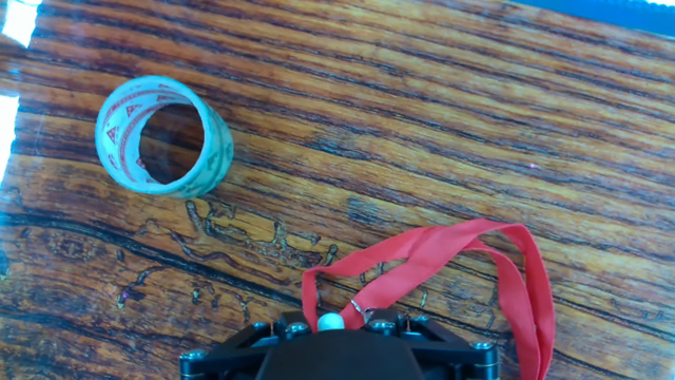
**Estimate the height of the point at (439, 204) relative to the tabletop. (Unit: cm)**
It's 0.0 cm up.

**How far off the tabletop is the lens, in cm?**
It's 40.6 cm up.

